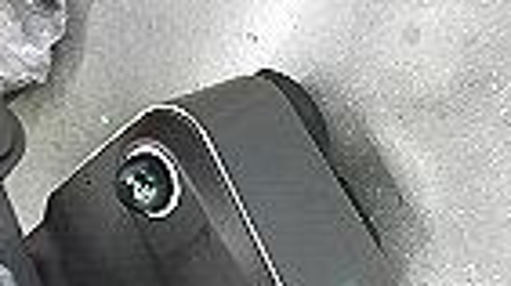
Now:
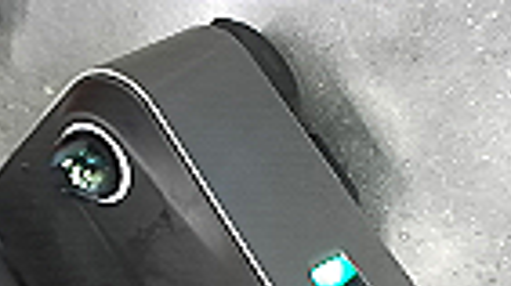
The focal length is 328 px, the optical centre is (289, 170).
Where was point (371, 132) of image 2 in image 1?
[396, 181]
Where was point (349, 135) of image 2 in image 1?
[375, 182]
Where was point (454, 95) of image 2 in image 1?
[479, 153]
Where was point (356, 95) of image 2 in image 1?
[383, 146]
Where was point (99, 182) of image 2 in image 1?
[154, 197]
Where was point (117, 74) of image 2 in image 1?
[181, 110]
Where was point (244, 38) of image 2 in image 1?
[284, 87]
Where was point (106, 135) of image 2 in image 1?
[166, 159]
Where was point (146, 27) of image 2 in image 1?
[198, 71]
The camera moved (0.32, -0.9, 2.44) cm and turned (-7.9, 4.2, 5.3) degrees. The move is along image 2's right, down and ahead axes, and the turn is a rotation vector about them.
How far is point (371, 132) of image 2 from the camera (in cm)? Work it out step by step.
In image 1: (396, 181)
Lens distortion: small
Without the rotation = (396, 181) rotated by (7.9, -4.2, -5.3) degrees = (369, 127)
Parallax in y = 127 - 132 = -5 px, too small to triangulate
Estimated depth: about 42.3 cm
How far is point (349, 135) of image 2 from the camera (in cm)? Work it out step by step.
In image 1: (375, 182)
Lens distortion: small
Without the rotation = (375, 182) rotated by (7.9, -4.2, -5.3) degrees = (349, 130)
Parallax in y = 130 - 135 = -5 px, too small to triangulate
Estimated depth: about 43.3 cm
